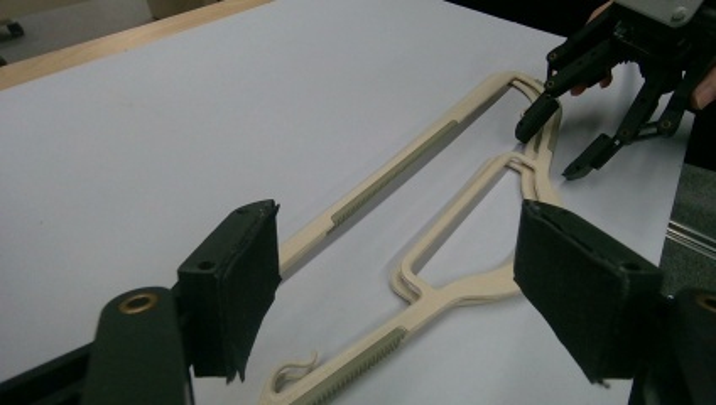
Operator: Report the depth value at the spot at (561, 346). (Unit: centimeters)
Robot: 19.2 cm
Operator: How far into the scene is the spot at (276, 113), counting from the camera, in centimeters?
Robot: 32.0 cm
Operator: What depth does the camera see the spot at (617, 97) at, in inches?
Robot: 14.5 in
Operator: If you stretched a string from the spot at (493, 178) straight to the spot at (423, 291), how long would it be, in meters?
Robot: 0.121 m
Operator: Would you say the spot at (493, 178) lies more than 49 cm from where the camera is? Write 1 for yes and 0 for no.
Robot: 0
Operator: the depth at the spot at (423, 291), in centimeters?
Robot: 20.5 cm
